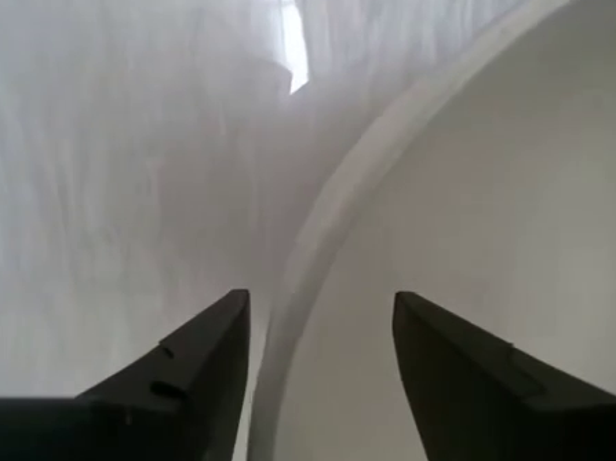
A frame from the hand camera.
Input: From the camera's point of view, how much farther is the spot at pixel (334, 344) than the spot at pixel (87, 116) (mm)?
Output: 23 mm
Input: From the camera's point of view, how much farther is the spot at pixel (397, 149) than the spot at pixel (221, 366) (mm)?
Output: 52 mm
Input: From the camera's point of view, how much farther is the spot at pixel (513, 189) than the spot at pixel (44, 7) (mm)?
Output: 35 mm
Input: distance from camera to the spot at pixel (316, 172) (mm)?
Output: 125 mm
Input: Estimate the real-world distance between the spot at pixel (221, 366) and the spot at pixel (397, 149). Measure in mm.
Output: 80 mm
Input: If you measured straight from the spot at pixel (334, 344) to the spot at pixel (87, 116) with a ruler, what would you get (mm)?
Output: 92 mm
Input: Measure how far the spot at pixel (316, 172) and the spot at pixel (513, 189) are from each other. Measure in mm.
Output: 60 mm
